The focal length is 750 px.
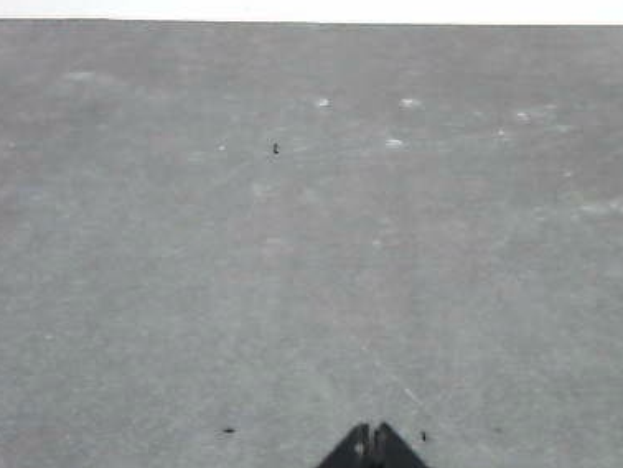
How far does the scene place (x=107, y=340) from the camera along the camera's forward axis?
1.049 ft

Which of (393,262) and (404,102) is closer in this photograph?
(393,262)

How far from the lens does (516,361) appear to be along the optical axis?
0.988 ft

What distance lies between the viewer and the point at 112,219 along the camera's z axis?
0.407 m

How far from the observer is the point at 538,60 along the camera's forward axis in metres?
0.621

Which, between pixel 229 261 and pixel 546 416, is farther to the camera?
pixel 229 261

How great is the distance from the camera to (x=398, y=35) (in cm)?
67.9

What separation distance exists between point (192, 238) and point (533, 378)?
188 millimetres

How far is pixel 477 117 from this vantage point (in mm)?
520

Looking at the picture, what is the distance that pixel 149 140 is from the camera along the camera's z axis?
49.2 centimetres

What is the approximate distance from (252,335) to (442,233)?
12.5 centimetres

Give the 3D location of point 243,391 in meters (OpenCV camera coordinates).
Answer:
(-0.027, 0.062, 0.291)

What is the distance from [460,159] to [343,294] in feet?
0.534

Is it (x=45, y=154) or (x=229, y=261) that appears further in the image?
(x=45, y=154)

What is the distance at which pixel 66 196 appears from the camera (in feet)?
1.410

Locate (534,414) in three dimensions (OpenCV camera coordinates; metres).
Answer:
(0.085, 0.069, 0.275)

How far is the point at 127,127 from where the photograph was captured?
51.1 centimetres

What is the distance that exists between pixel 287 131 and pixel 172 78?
135mm

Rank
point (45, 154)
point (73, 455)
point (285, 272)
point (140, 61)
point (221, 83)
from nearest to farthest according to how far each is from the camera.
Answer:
point (73, 455)
point (285, 272)
point (45, 154)
point (221, 83)
point (140, 61)

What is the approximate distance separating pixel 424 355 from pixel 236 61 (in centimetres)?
38.2

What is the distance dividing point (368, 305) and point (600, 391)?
107 millimetres

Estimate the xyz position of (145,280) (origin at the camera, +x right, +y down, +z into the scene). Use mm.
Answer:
(-77, 22, 357)

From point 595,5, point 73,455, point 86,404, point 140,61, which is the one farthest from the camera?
point 595,5
